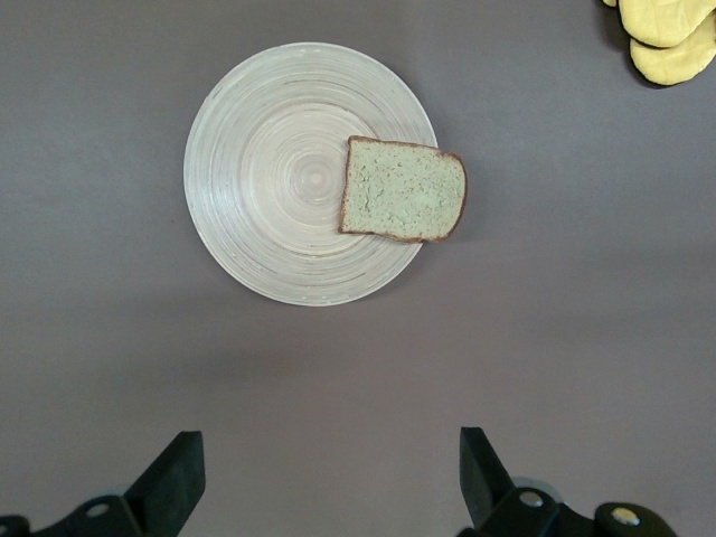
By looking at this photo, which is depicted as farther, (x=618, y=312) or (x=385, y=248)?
(x=618, y=312)

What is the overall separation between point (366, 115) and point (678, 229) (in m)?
0.420

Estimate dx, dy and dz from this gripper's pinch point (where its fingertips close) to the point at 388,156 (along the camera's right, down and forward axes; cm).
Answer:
(4.2, -19.7, 33.3)

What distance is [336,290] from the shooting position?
1.762 ft

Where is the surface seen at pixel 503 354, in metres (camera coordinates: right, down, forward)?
(0.189, 0.107, 0.575)

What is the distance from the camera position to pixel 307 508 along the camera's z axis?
61.3 cm

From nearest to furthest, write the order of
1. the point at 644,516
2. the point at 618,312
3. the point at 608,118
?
the point at 644,516, the point at 608,118, the point at 618,312

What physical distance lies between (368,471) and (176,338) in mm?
321

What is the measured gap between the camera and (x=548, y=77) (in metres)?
0.521

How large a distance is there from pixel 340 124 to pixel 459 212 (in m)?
0.179

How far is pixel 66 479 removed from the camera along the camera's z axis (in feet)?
1.996

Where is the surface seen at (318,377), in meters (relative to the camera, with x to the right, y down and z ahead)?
(-0.058, 0.140, 0.584)

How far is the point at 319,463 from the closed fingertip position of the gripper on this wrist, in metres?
0.485

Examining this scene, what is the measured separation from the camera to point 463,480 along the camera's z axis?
5.63 inches

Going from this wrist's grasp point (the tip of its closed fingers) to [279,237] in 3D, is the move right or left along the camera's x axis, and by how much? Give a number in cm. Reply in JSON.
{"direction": "left", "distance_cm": 9.3}

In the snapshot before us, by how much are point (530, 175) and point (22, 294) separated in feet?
2.220

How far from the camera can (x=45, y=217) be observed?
1.810 feet

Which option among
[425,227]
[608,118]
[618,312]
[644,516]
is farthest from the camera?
[618,312]

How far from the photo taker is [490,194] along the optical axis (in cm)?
54.5

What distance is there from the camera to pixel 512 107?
0.528 metres

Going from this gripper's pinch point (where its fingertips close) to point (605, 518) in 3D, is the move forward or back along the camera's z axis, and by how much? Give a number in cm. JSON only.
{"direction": "back", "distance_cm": 6.9}

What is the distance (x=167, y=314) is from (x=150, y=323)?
0.026 meters

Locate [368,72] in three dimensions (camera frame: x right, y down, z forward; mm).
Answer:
(8, -230, 493)

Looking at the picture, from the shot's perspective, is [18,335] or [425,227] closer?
[425,227]

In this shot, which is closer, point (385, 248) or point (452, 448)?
point (385, 248)

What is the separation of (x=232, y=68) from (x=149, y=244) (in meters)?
0.245

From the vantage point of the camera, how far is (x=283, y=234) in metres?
0.544
